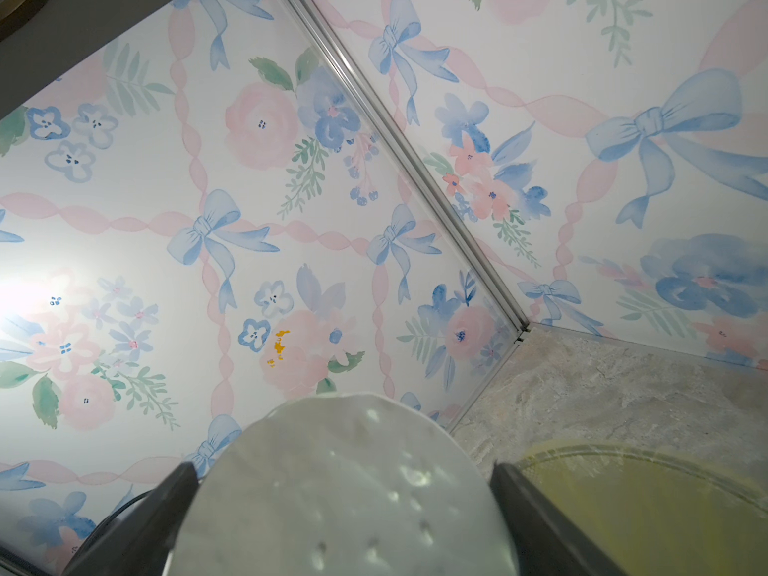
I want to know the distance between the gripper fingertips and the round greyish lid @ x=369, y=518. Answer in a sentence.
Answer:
The straight-line distance between the gripper tips and the round greyish lid @ x=369, y=518 is 0.9 in.
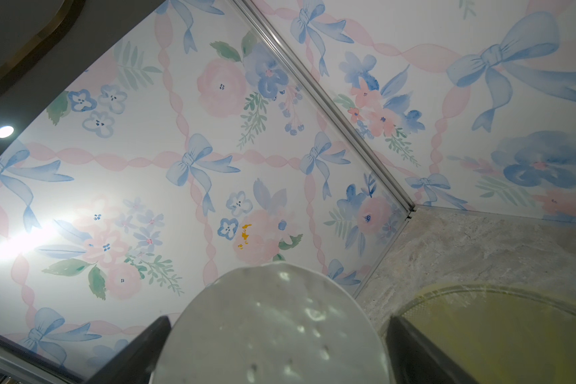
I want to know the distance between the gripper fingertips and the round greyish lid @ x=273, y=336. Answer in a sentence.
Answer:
The straight-line distance between the gripper tips and the round greyish lid @ x=273, y=336 is 0.8 in.
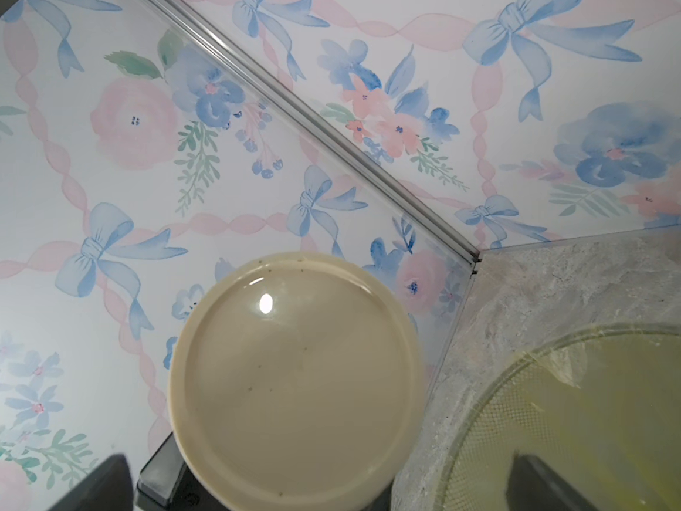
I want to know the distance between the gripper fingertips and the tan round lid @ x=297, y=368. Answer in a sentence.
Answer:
The straight-line distance between the gripper tips and the tan round lid @ x=297, y=368 is 1.3 in.
